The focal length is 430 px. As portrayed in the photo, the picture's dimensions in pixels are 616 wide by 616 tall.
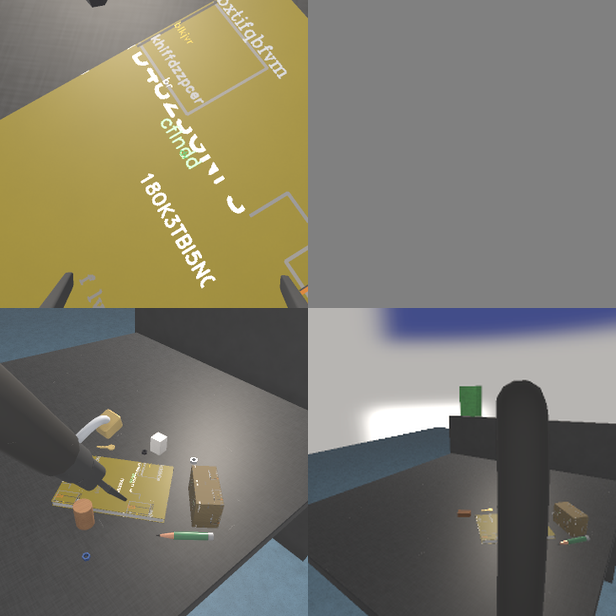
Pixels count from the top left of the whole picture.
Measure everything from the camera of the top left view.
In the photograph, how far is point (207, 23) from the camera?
0.215 m

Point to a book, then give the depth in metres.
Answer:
(178, 200), 0.185 metres

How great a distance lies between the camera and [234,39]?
8.23 inches

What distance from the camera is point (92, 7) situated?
0.809 feet

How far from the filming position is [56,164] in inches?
7.91

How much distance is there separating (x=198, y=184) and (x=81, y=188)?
53 millimetres

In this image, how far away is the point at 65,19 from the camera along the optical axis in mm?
247

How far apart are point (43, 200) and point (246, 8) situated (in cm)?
13.7

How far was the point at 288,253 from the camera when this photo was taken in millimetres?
170

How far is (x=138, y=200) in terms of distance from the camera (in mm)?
188

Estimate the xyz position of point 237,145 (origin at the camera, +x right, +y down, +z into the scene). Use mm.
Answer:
(38, -4, 189)

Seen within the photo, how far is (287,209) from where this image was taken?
176 mm

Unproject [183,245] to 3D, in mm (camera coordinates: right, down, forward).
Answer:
(13, 38, 178)
